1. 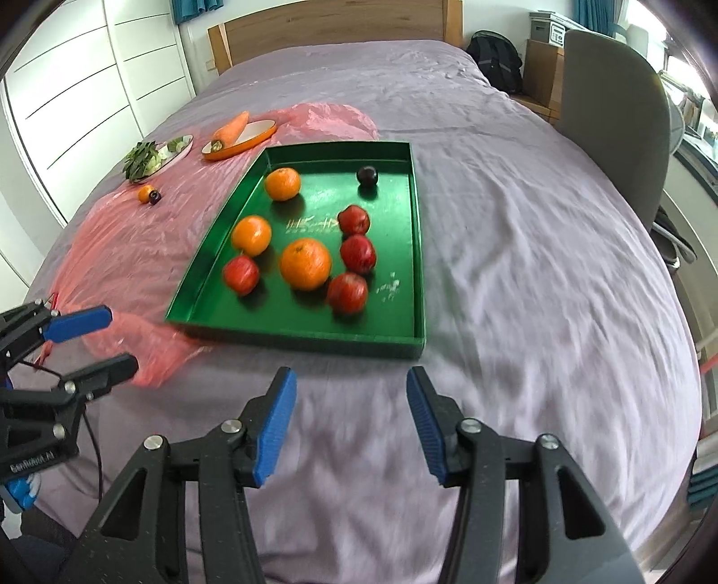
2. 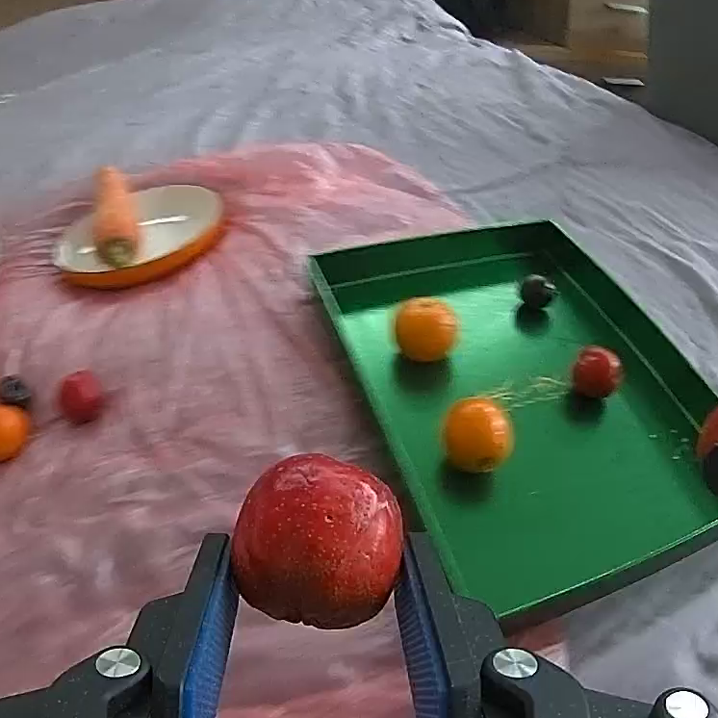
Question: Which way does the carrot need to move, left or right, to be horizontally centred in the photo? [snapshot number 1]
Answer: right

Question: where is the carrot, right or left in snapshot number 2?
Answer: left

